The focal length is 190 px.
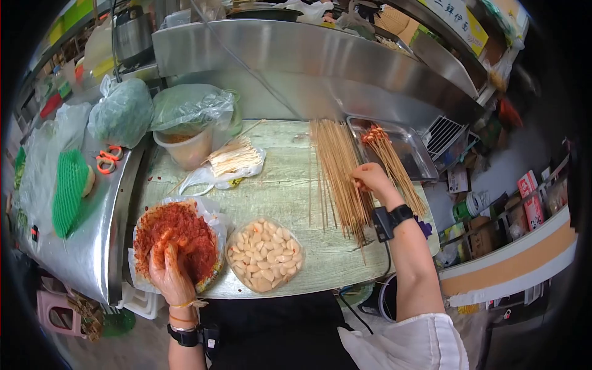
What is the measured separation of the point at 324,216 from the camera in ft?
1.611

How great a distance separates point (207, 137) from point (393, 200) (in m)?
0.451

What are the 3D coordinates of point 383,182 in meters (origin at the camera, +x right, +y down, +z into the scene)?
(0.201, -0.005, 0.387)

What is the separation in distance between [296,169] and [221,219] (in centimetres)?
26.6

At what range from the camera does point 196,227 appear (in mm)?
368

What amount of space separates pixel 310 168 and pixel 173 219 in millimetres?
394

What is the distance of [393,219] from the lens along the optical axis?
0.342 m

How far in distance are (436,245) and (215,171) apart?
2.449ft

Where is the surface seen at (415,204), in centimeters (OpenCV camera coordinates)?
(36.2, 5.8, 47.2)

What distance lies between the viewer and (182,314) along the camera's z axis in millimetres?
228

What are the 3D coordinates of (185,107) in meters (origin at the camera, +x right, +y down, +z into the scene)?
(-0.232, -0.167, 0.339)

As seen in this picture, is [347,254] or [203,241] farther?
[347,254]

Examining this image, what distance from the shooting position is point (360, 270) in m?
0.434

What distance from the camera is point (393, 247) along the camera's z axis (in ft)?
1.090

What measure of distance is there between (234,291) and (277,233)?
16.9 centimetres

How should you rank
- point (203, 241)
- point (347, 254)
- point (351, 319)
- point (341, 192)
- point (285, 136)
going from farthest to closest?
point (351, 319), point (285, 136), point (341, 192), point (347, 254), point (203, 241)

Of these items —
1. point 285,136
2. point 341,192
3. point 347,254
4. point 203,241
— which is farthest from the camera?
point 285,136

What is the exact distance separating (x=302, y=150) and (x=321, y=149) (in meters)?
0.060

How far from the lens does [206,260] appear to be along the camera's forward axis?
35.9 centimetres

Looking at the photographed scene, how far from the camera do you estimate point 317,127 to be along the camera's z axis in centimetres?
64.5

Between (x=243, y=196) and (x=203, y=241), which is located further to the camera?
(x=243, y=196)

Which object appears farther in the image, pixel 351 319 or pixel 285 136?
pixel 351 319

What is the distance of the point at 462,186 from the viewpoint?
1.725m
